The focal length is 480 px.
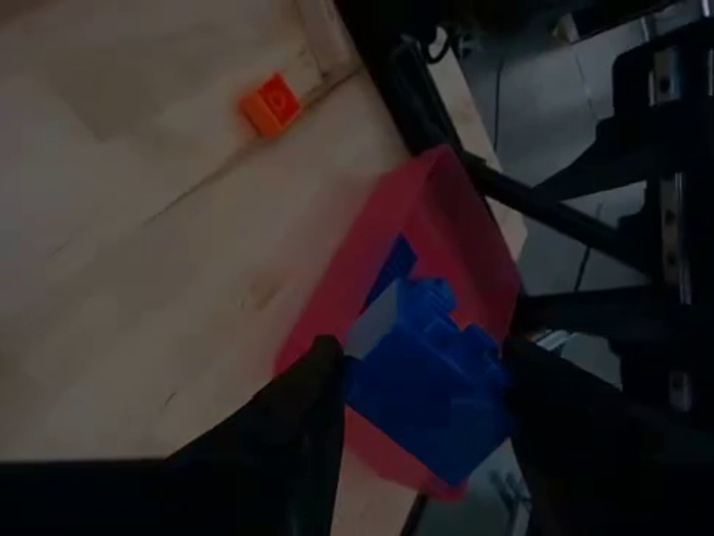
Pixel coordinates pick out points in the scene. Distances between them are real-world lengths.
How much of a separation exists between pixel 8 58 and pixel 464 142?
452 mm

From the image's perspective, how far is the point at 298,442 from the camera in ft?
0.20

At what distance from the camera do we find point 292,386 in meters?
0.08

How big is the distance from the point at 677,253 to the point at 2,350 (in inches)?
12.65

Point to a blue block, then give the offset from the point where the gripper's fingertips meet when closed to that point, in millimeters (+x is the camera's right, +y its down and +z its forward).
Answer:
[427,358], offset (-3, -3, -18)

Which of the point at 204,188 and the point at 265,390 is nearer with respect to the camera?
the point at 265,390

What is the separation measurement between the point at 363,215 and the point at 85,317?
0.23m

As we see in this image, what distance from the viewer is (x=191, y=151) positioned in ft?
1.03

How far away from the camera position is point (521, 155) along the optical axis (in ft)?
8.80

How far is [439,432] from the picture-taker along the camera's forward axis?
9.3cm

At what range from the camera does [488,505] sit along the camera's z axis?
2121 mm

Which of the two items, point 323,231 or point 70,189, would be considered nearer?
point 70,189

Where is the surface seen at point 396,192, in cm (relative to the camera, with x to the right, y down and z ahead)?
(3.4, -6.4, 41.2)

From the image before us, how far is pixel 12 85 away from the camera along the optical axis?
9.73 inches

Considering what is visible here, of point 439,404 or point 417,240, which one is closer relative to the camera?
point 439,404

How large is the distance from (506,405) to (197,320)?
24.9 centimetres

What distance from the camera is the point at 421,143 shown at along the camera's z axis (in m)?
0.49

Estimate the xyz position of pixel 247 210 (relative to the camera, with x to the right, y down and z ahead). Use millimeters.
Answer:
(-76, -40, 342)
